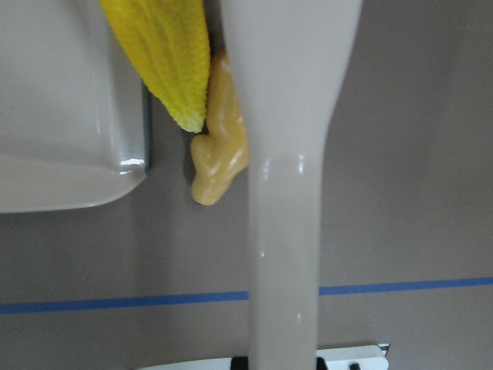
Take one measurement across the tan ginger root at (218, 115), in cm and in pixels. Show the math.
Physical span ≈ 9.0 cm
Opposite edges: (217, 53), (220, 197)
Span in the image = √((220 - 217)² + (197 - 53)²) = 144 px
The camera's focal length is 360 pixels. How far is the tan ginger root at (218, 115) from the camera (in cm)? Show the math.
Depth = focal length × physical span / span in the image = 360 × 9.0 / 144 = 22.5 cm
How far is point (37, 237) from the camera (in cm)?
24.7
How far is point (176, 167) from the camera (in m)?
0.24
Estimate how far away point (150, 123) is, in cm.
22.0
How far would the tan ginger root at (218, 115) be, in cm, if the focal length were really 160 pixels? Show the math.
Depth = focal length × physical span / span in the image = 160 × 9.0 / 144 = 10.0 cm
